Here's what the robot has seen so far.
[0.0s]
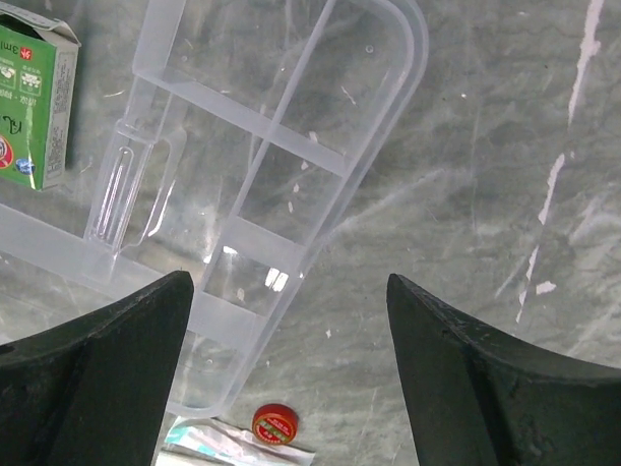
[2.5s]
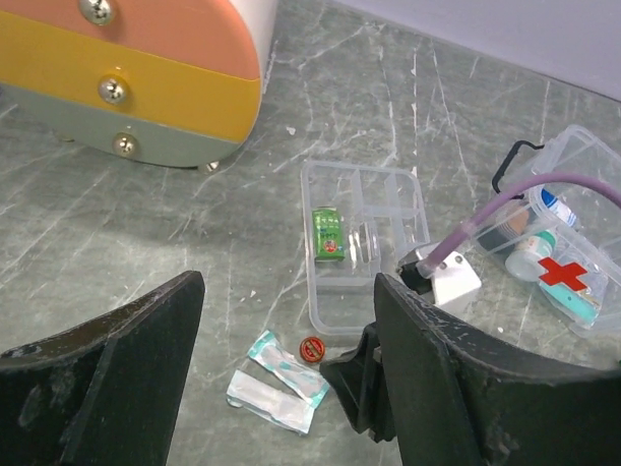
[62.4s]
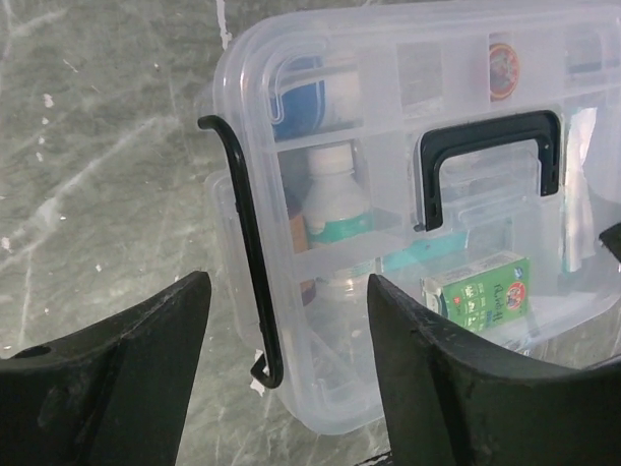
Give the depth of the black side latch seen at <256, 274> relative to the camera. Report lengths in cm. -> 14 cm
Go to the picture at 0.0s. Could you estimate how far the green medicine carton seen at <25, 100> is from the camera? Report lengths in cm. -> 14 cm
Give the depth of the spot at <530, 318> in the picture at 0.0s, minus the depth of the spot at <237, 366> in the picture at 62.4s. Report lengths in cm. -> -10 cm
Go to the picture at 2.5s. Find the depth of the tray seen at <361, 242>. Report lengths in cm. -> 48 cm
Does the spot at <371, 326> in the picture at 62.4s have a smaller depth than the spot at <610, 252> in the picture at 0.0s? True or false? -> True
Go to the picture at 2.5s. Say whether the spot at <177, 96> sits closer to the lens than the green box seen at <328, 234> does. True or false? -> True
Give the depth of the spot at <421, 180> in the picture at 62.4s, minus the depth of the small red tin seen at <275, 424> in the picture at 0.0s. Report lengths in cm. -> -6 cm
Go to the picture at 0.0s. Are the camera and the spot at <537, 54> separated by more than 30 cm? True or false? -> False
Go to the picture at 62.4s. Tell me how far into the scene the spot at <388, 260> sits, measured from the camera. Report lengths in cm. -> 17 cm
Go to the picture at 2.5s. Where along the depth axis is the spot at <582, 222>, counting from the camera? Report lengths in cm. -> 61 cm
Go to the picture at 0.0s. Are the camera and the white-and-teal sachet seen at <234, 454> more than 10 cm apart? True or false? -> True
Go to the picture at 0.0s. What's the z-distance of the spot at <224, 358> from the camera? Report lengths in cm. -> 21 cm
